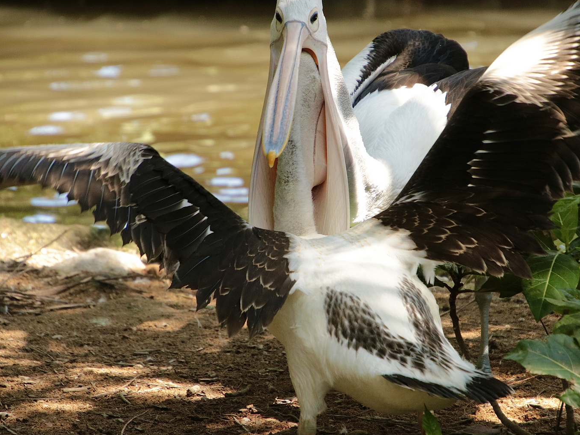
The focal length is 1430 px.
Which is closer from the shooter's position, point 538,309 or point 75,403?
point 538,309

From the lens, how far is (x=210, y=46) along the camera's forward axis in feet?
86.9

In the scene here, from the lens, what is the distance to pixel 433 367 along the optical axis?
4.63 meters

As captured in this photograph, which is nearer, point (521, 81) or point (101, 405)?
point (521, 81)

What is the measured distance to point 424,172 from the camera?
5.19 metres

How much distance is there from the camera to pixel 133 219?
4884 mm

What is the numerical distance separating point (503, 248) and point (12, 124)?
1202 centimetres

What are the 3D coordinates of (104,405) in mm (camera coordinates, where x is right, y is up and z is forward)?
(-790, -797, 6102)

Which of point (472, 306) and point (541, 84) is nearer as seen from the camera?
point (541, 84)

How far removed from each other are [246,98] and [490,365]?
12.3 m

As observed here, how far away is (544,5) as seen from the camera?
35.7 metres

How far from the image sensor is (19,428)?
561 cm

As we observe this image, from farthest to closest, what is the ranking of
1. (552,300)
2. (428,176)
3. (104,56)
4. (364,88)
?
1. (104,56)
2. (364,88)
3. (428,176)
4. (552,300)

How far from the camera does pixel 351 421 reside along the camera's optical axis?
19.6 feet

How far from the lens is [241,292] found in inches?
185

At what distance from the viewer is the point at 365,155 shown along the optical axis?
23.6 feet

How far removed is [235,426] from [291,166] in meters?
1.15

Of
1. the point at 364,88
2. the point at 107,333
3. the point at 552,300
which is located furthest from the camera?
the point at 364,88

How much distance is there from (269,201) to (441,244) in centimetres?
162

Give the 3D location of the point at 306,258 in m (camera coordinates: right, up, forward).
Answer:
(0.06, -0.14, 4.97)

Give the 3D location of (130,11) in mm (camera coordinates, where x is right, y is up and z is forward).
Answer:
(-4016, 5181, 36101)

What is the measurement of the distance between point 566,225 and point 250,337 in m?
1.15

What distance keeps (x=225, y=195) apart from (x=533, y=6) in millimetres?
24839
